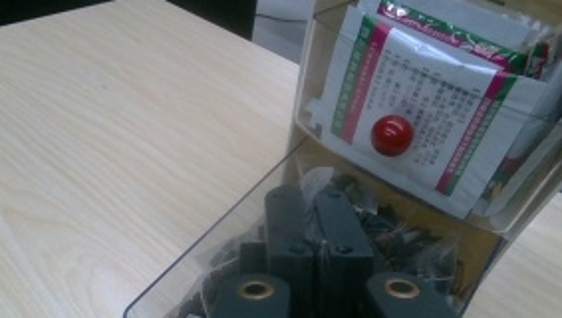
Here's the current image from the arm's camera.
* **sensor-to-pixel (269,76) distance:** 490 millimeters
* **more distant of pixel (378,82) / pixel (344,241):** pixel (378,82)
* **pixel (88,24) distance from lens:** 525 millimeters
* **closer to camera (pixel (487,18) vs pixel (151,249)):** pixel (487,18)
